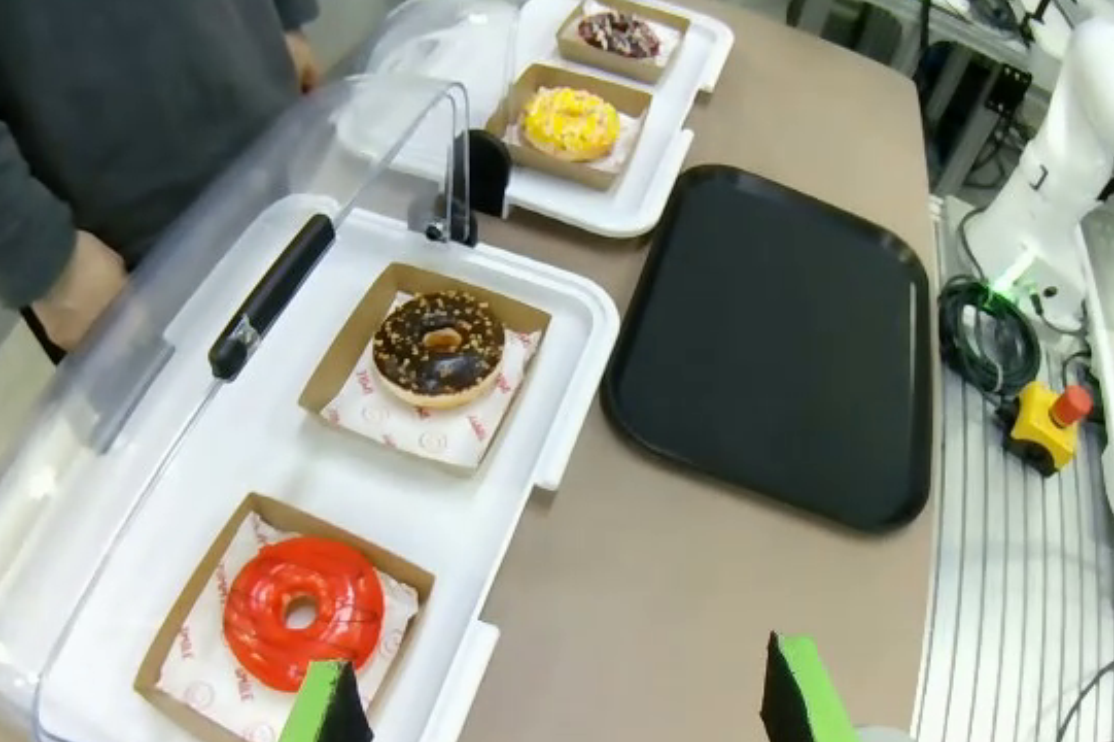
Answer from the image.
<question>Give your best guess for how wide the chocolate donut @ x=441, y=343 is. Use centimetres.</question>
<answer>About 8.9 cm</answer>
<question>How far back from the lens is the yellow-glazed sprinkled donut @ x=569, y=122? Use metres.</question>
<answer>About 0.654 m</answer>
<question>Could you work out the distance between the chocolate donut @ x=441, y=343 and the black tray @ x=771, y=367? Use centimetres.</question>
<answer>About 26.2 cm</answer>
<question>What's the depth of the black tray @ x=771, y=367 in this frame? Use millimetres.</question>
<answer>About 573 mm</answer>
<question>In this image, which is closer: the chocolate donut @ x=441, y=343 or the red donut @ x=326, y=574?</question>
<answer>The red donut</answer>
